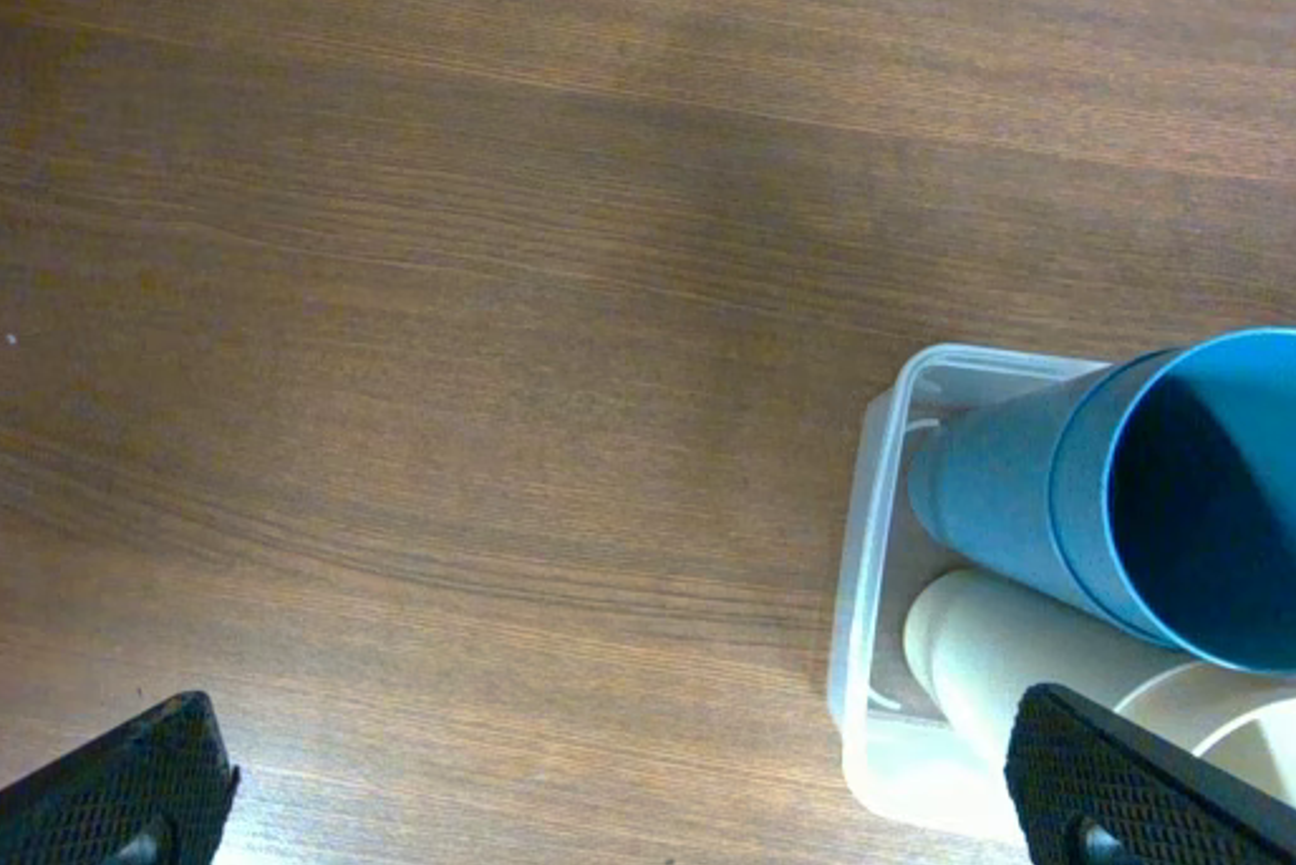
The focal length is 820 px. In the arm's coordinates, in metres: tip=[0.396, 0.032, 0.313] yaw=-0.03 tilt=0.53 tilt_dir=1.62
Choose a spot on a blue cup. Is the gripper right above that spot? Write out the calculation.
Blue cup: pixel (1193, 490)
Going straight down, the gripper lands at: (651, 557)
Offset right in the picture ≈ 0.197 m
Offset up in the picture ≈ 0.034 m
Picture right, in the arm's axes = (cos(yaw), sin(yaw)) = (cos(-0.03), sin(-0.03)) = (1.000, -0.030)
Picture up, in the arm's axes = (-sin(yaw), cos(yaw)) = (0.030, 1.000)
Move = offset right · picture right + offset up · picture up = 0.197 · (1.000, -0.030) + 0.034 · (0.030, 1.000) = (0.198, 0.028) m
Target = tip + move = (0.396, 0.032) + (0.198, 0.028) = (0.594, 0.060) m
Distance to move = √(0.198² + 0.028²) = 0.200 m
Lined up (within 0.02 m)? 0.200 ≥ 0.02, so no
